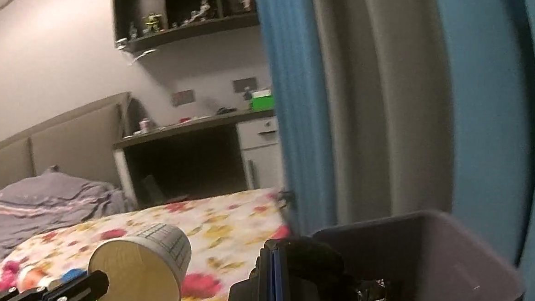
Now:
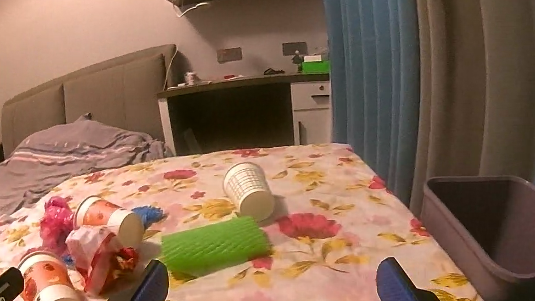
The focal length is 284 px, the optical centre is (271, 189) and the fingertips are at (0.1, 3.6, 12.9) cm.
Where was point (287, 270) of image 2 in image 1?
out of view
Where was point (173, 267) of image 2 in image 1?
out of view
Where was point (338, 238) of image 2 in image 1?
[216, 299]
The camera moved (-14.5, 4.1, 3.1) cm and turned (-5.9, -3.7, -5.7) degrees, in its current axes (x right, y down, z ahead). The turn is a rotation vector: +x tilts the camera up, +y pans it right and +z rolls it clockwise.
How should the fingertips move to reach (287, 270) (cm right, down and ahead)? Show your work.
Same point in image 1: out of view, so can't triangulate
Estimated depth ≈ 29.6 cm
Right of the camera ≈ 1.7 cm
Down from the camera ≈ 8.6 cm
From the fingertips = (right, down, depth) - fingertips = (1.7, 8.6, 29.6) - (0.1, 3.6, 12.9) = (1.6, 5.0, 16.7) cm
Is that point where the fingertips would close? no
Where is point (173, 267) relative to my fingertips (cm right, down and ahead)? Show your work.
Same point in image 1: out of view, so can't triangulate
Estimated depth ≈ 28.9 cm
Right of the camera ≈ -10.7 cm
Down from the camera ≈ 8.5 cm
From the fingertips = (right, down, depth) - fingertips = (-10.7, 8.5, 28.9) - (0.1, 3.6, 12.9) = (-10.8, 4.9, 16.0) cm
Is that point where the fingertips would close? no
